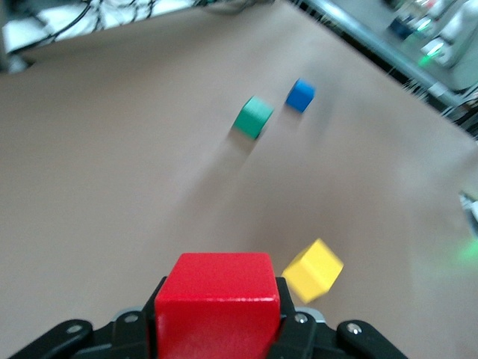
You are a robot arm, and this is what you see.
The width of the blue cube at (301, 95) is 2.0 in.
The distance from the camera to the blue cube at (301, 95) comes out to 26.5 in.
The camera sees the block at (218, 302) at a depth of 4.1 in.
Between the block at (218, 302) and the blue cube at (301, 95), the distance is 25.1 in.
